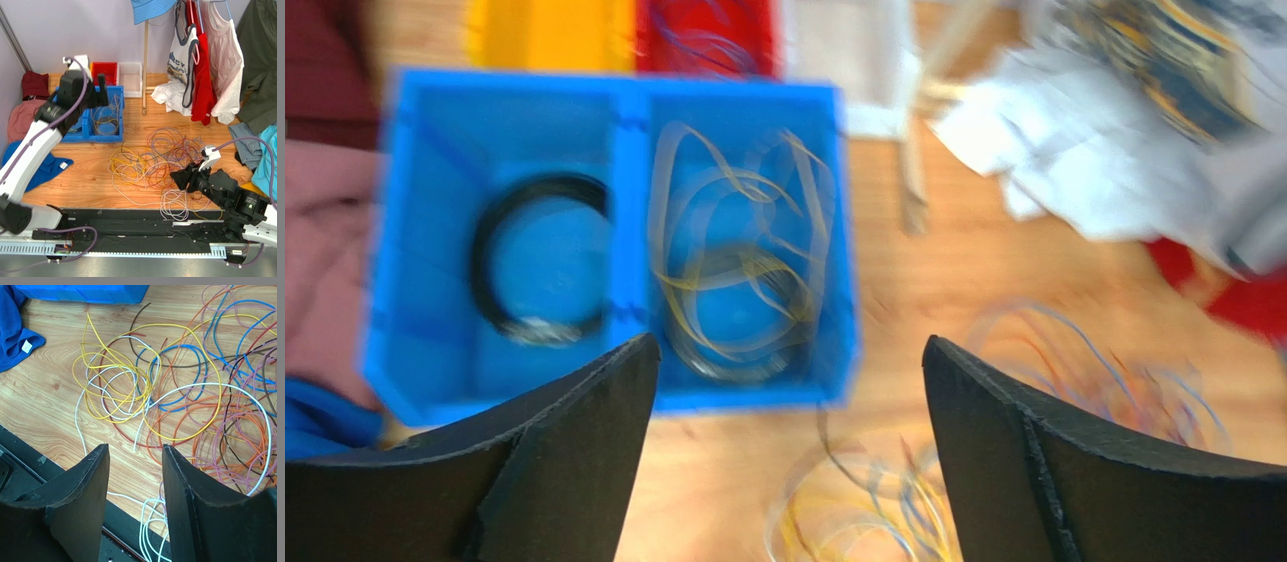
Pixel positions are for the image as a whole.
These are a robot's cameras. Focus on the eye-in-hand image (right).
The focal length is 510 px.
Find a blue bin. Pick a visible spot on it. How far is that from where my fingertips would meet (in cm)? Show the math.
Where the fingertips would meet: at (790, 350), depth ≈ 14.9 cm
Blue bin: at (732, 90), depth ≈ 37.0 cm
Forward = object depth − fingertip depth = 37.0 − 14.9 = 22.1 cm
Right of the fingertips ≈ -4.4 cm
Down from the fingertips ≈ -16.1 cm
Total distance = √(forward² + right² + down²) = √(22.1² + (-4.4)² + (-16.1)²) = 27.7 cm
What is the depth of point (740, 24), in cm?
50.6
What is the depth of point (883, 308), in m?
0.467
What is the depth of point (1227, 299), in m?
0.375
